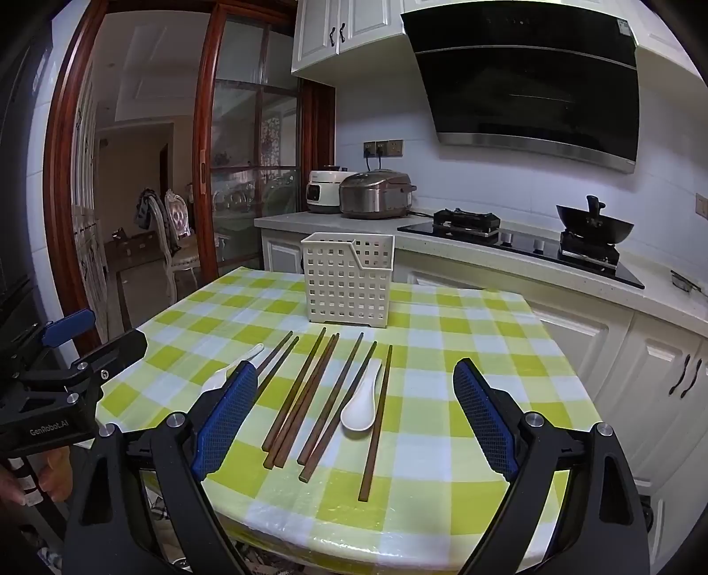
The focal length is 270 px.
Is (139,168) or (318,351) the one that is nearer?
(318,351)

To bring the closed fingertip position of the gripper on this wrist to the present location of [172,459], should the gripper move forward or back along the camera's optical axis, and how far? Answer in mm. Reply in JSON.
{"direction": "back", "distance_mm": 77}

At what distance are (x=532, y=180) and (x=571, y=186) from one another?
182 millimetres

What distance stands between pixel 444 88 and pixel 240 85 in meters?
1.05

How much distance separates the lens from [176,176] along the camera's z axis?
3807 mm

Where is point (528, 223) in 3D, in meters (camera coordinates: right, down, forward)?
(0.762, -0.307, 1.006)

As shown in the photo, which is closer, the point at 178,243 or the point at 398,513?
the point at 398,513

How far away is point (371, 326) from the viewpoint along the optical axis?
474 millimetres

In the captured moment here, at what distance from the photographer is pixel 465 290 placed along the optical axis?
63.9 centimetres

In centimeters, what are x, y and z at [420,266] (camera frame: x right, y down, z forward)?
(19.0, -7.7, 79.0)

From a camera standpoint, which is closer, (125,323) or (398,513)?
(398,513)

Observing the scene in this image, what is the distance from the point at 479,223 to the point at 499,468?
0.91 metres

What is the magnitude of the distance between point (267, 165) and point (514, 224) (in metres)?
1.34

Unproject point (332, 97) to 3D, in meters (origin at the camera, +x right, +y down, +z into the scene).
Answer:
(-0.152, -1.242, 1.419)

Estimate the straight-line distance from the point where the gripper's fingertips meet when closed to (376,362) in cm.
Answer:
23.8

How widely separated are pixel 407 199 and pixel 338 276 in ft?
2.86

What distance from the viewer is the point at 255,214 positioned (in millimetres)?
1443

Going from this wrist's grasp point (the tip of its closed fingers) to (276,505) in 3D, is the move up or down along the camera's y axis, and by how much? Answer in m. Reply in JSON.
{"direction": "down", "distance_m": 0.148}

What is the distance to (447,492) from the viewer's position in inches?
7.42

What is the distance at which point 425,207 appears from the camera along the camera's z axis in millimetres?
1320

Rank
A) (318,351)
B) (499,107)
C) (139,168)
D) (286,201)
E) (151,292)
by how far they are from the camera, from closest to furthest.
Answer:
(318,351) < (499,107) < (286,201) < (151,292) < (139,168)

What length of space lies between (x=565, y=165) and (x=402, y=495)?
1.27m

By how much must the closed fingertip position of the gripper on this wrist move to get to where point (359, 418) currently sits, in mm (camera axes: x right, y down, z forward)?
(2, 94, 134)

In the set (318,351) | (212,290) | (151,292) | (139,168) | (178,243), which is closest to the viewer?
(318,351)

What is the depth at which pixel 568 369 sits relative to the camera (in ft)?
1.09

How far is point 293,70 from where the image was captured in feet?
3.65

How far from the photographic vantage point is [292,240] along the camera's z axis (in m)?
1.15
